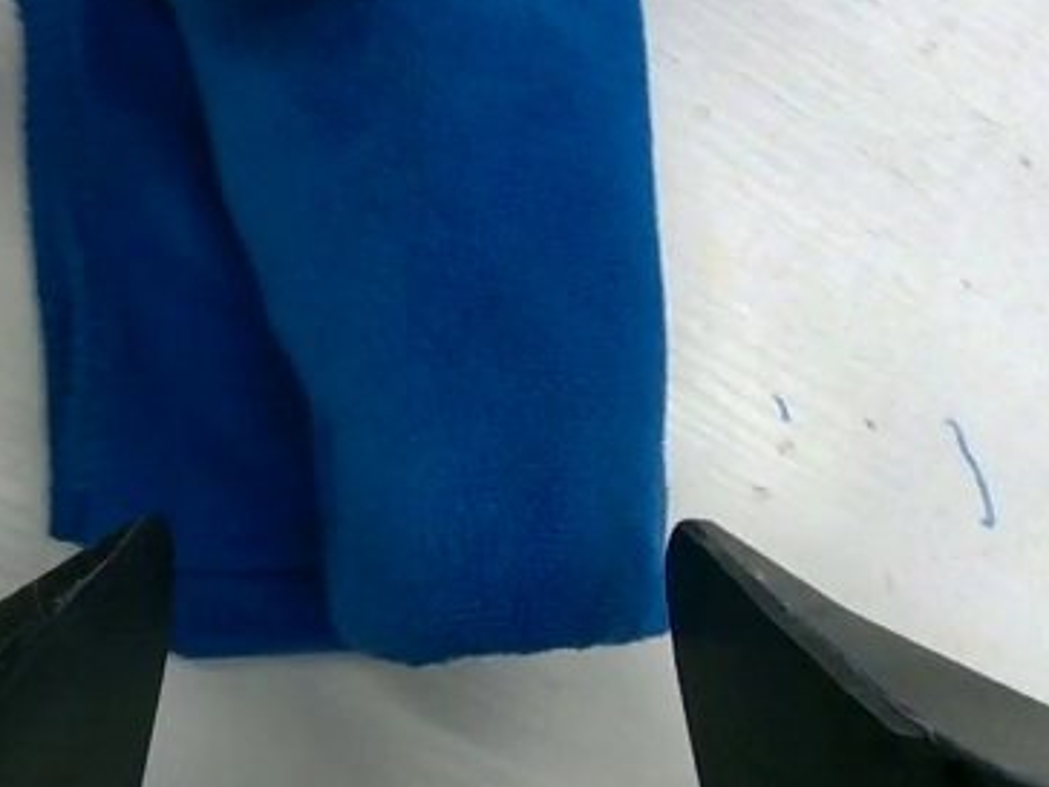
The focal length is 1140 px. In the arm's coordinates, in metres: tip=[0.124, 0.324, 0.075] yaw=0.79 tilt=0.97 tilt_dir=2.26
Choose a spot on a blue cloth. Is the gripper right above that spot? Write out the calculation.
Blue cloth: at (344, 200)
Where the gripper would land: (418, 549)
Offset right in the image ≈ -0.010 m
Offset up in the image ≈ 0.047 m
Image right, in the arm's axes = (cos(yaw), sin(yaw)) = (cos(0.79), sin(0.79)) = (0.704, 0.710)
Image up, in the arm's axes = (-sin(yaw), cos(yaw)) = (-0.710, 0.704)
Move = offset right * image right + offset up * image up = -0.010 * (0.704, 0.710) + 0.047 * (-0.710, 0.704) = (-0.040, 0.026) m
New position = tip + move = (0.124, 0.324) + (-0.040, 0.026) = (0.084, 0.350) m
Distance to move = sqrt((-0.040)^2 + 0.026^2) = 0.048 m
Lined up (within 0.02 m)? 0.048 >= 0.02, so no
